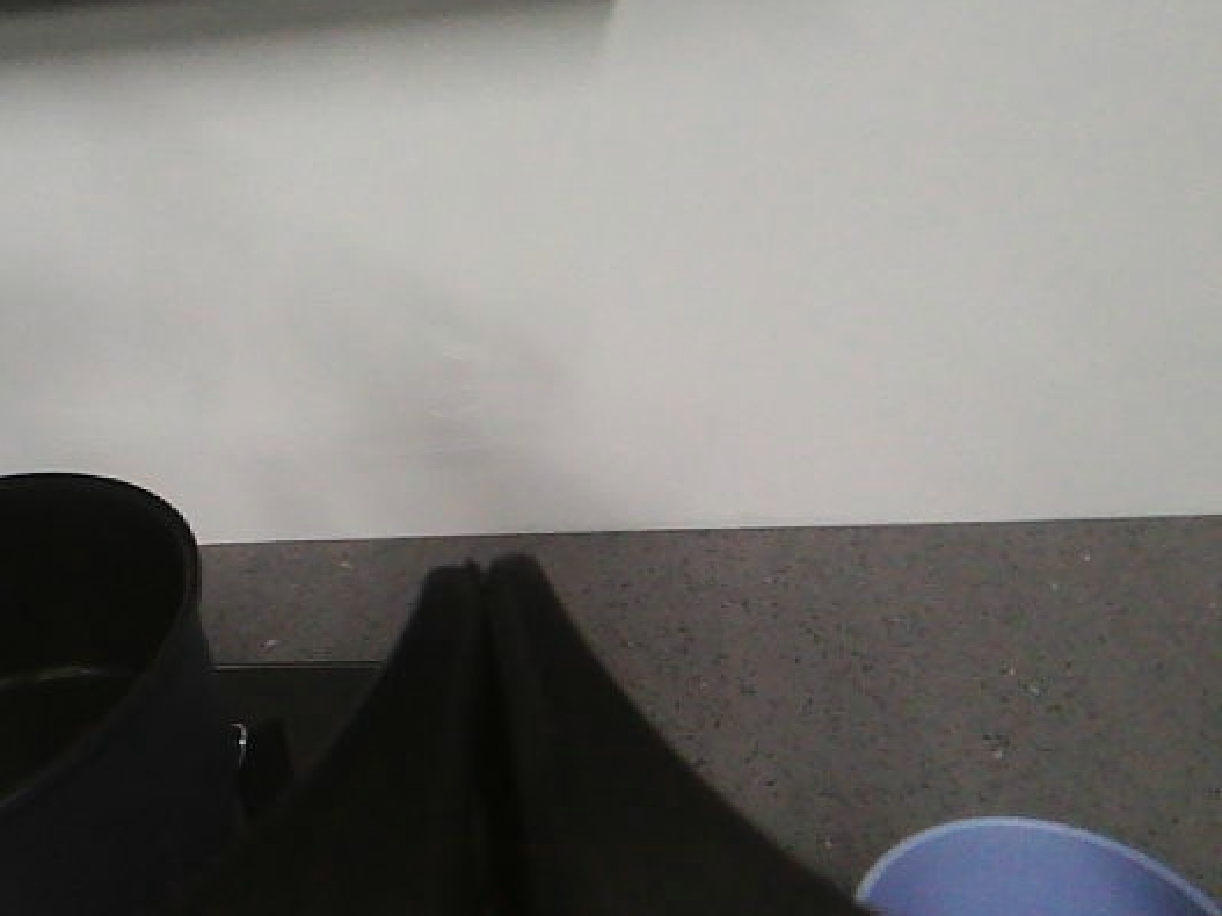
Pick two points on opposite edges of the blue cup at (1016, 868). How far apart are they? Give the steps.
Physical size ≈ 7.1 cm
Opposite edges: (873, 868), (1167, 868)
Size in pixels = 1167 − 873 = 294 px
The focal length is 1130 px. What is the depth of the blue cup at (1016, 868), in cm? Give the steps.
Distance = focal length × physical size / size in pixels = 1130 × 7.1 / 294 = 27.3 cm
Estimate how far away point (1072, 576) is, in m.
0.494
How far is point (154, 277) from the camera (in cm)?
53.6
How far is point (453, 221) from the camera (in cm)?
50.2
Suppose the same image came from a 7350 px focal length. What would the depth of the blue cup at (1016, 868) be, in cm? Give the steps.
Distance = focal length × physical size / size in pixels = 7350 × 7.1 / 294 = 177.5 cm
